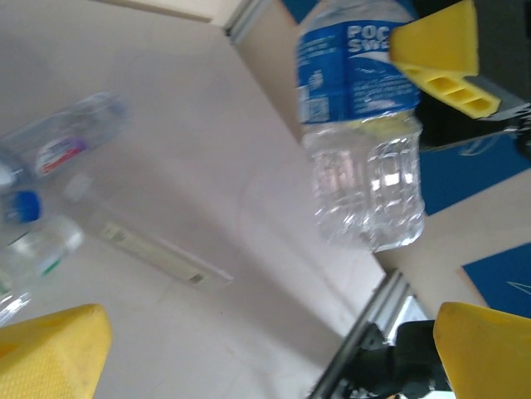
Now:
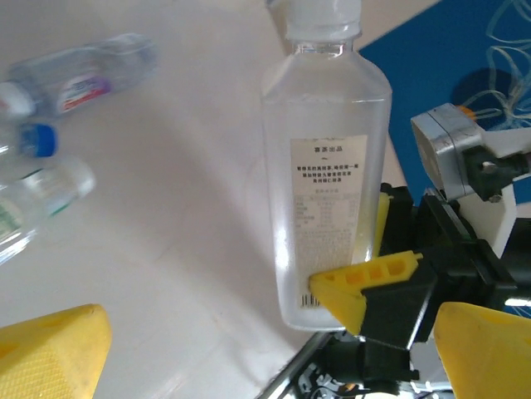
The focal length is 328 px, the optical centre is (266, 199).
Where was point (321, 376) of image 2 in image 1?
[355, 391]
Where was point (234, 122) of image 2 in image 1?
[216, 154]
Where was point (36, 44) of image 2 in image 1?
[12, 121]
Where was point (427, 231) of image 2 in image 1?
hidden
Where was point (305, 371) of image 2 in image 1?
[337, 388]
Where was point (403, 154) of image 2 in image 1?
hidden
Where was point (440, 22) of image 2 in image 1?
hidden
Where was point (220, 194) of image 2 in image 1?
[214, 225]
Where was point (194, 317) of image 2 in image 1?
[208, 352]
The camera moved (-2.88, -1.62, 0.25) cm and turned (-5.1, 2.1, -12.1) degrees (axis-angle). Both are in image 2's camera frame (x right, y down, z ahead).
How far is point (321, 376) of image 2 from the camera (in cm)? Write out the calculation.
In image 1: (355, 391)
Lens distortion: small
Corrected for the turn = (355, 391) rotated by (5.1, -2.1, 12.1) degrees = (302, 365)
Disparity in x = 302 - 321 = -19 px
Pixels from centre = 302 - 266 = 36 px
Depth = (focal length * move right - pixels from centre * move ahead) / disparity = (328 * (-2.88) - 36 * 0.25) / (-19) = (-944.64 - 9) / (-19) = -953.64 / (-19) = 50.2 cm
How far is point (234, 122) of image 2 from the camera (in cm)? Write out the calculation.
In image 1: (216, 154)
Lens distortion: small
Corrected for the turn = (216, 154) rotated by (5.1, -2.1, 12.1) degrees = (217, 113)
Disparity in x = 217 - 234 = -17 px
Pixels from centre = 217 - 266 = -49 px
Depth = (focal length * move right - pixels from centre * move ahead) / disparity = (328 * (-2.88) - (-49) * 0.25) / (-17) = (-944.64 - (-12.25)) / (-17) = -932.39 / (-17) = 54.8 cm
